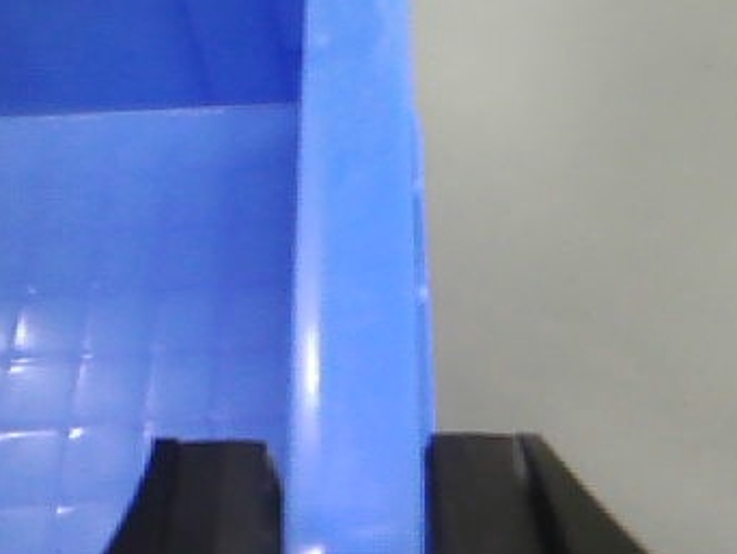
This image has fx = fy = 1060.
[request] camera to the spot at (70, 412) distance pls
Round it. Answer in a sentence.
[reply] Looking through the camera, the spot at (70, 412) is about 30 cm away.
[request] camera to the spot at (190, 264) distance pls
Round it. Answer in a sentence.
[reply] Looking through the camera, the spot at (190, 264) is about 33 cm away.
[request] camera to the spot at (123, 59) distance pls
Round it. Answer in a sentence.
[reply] Looking through the camera, the spot at (123, 59) is about 29 cm away.
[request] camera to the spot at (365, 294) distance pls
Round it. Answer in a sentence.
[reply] Looking through the camera, the spot at (365, 294) is about 12 cm away.
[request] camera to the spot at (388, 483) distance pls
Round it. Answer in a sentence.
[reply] Looking through the camera, the spot at (388, 483) is about 11 cm away.
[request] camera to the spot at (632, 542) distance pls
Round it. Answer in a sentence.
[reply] Looking through the camera, the spot at (632, 542) is about 10 cm away.
